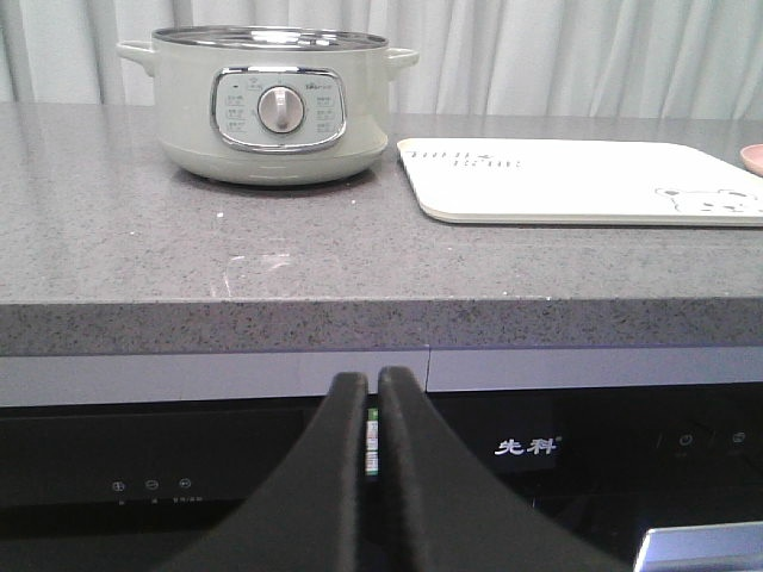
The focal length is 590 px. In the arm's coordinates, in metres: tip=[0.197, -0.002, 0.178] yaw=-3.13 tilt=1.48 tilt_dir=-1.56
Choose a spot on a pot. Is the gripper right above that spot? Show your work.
Pot: at (264, 106)
Where the gripper would land: below the picture
Error right in the picture ≈ -0.082 m
Error up in the picture ≈ 0.425 m
Picture right, in the arm's axes = (cos(yaw), sin(yaw)) = (cos(-3.13), sin(-3.13)) = (-1.000, -0.012)
Picture up, in the arm's axes = (-sin(yaw), cos(yaw)) = (0.012, -1.000)
Move = error right * picture right + error up * picture up = -0.082 * (-1.000, -0.012) + 0.425 * (0.012, -1.000) = (0.087, -0.424) m
New position = tip + move = (0.197, -0.002) + (0.087, -0.424) = (0.284, -0.426) m
Distance to move = sqrt(0.087^2 + (-0.424)^2) = 0.433 m
Lined up (within 0.02 m)? 0.433 >= 0.02, so no
